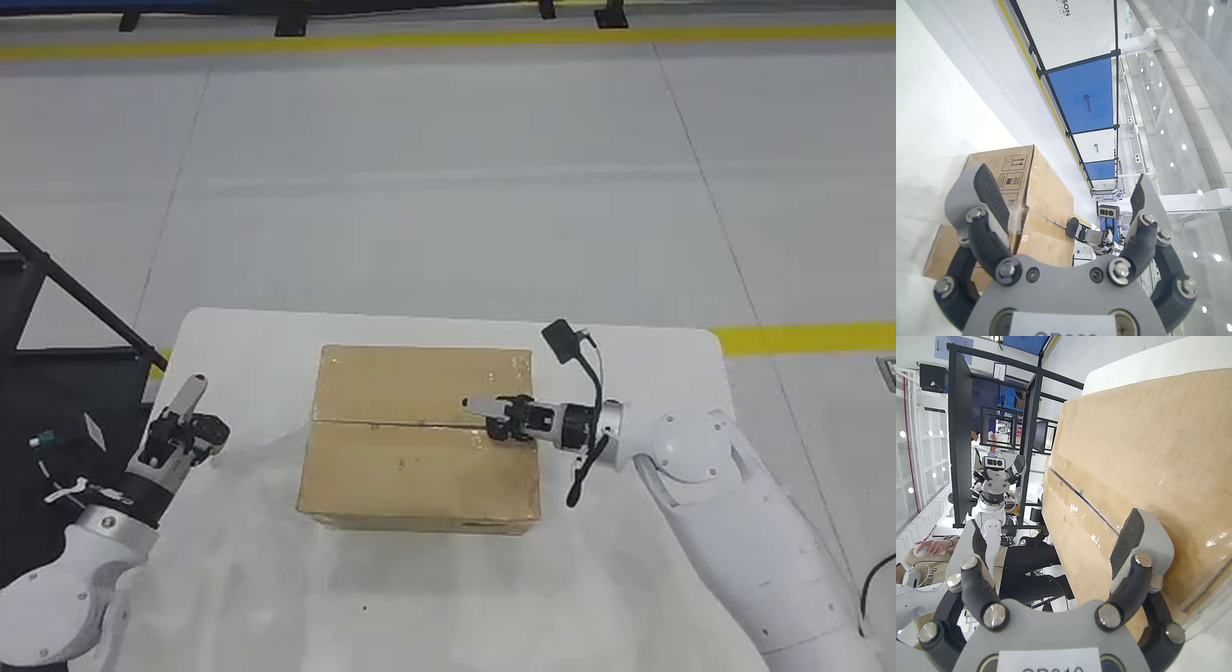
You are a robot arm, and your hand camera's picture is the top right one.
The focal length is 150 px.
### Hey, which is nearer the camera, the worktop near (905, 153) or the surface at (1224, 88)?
The worktop near (905, 153).

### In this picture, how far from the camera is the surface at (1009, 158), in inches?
11.5 inches.

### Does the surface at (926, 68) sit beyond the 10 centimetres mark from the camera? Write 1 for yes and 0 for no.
1

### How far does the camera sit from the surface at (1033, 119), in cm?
198.5 centimetres.

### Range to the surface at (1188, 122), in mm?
5287 millimetres.

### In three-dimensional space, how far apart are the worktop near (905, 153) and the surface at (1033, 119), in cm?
186.7 centimetres.

